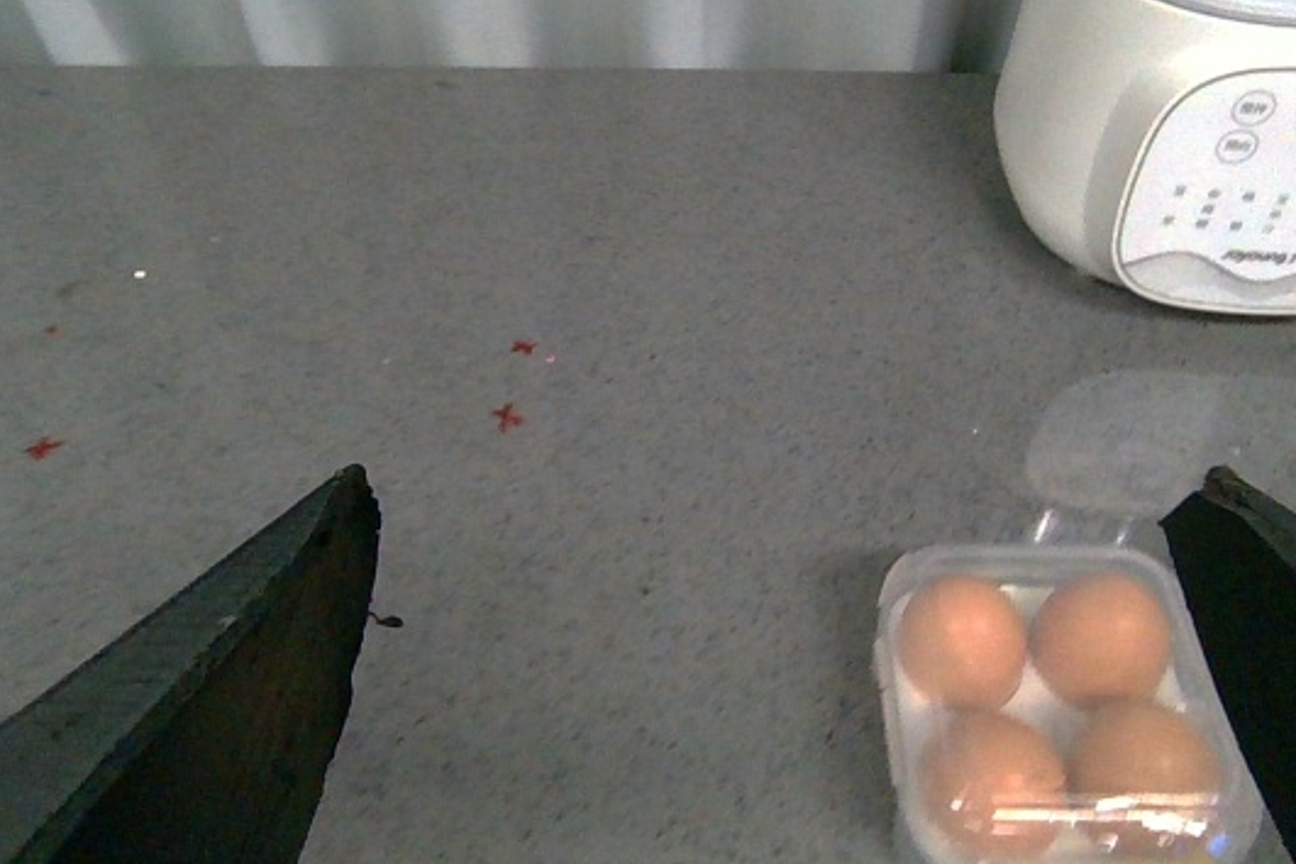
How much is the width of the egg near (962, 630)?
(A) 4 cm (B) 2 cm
(A) 4 cm

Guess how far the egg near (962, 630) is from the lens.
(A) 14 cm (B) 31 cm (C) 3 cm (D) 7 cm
(B) 31 cm

